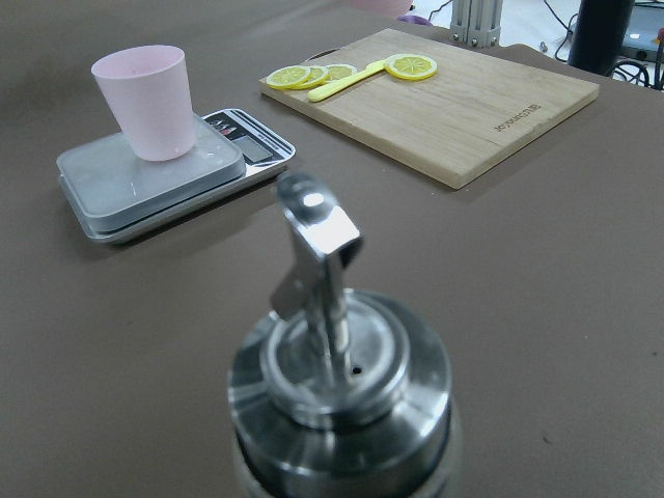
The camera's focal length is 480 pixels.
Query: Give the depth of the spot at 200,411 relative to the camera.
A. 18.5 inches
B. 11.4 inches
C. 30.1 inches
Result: B
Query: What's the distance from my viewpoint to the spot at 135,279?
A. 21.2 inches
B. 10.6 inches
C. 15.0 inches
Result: C
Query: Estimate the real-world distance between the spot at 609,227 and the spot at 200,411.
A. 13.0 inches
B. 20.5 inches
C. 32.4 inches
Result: A
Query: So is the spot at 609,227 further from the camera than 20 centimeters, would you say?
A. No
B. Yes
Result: B
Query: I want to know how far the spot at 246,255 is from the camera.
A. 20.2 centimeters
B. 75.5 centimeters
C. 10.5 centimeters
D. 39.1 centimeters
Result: D
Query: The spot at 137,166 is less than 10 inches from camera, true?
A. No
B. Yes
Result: A
